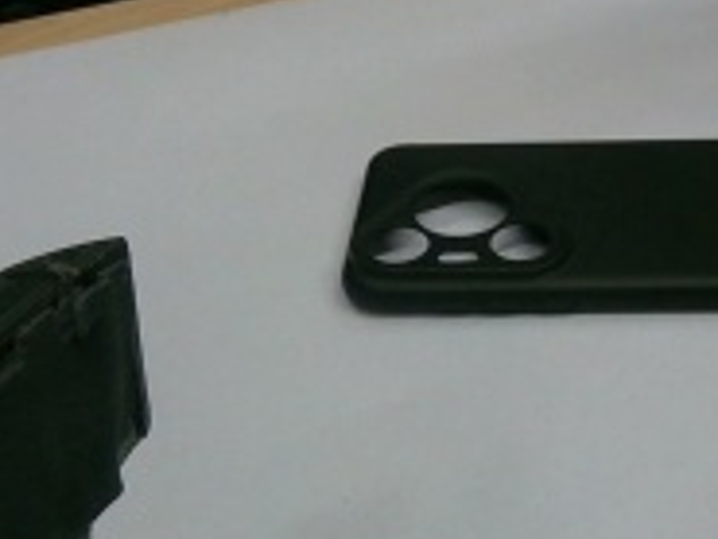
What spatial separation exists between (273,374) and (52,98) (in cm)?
20.0

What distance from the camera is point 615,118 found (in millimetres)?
306

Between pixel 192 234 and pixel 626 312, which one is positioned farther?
pixel 192 234

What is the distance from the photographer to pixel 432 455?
0.663ft

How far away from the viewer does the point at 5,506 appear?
2.87 inches

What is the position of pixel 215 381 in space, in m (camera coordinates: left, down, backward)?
(0.037, 0.029, -0.230)

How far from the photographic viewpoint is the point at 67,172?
0.321 m

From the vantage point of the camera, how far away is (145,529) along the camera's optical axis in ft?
0.651

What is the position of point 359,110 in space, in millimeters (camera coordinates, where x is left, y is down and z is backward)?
(-1, -62, -332)

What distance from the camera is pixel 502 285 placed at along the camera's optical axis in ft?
0.753

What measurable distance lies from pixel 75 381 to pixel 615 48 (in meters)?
0.316

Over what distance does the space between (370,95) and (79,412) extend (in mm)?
274

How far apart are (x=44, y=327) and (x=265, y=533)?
12.7cm

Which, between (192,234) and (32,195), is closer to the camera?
(192,234)

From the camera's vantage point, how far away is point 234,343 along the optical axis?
9.50 inches

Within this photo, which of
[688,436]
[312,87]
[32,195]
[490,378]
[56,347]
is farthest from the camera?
[312,87]

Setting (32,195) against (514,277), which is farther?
(32,195)

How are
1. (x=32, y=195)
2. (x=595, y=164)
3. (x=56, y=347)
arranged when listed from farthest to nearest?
(x=32, y=195)
(x=595, y=164)
(x=56, y=347)

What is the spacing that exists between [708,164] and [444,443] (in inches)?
5.14

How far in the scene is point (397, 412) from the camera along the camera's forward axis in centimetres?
21.3

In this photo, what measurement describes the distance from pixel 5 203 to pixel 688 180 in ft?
0.760

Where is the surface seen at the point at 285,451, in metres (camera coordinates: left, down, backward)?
(0.017, 0.044, -0.210)

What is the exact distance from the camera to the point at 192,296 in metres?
0.258
